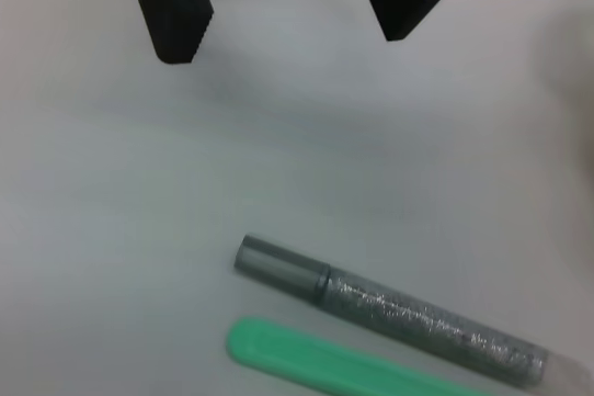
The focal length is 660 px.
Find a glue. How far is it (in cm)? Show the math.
Pixel: (398, 315)
Endpoints: (408, 344), (425, 301)
Size in the image = sqrt((425 - 408)^2 + (344 - 301)^2) = 46 px
Real size ≈ 1.6 cm
Depth = focal length * real size / size in the image = 660 * 1.6 / 46 = 23.0 cm
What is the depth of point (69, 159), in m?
0.258
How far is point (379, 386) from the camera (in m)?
0.221
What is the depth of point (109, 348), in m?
0.222
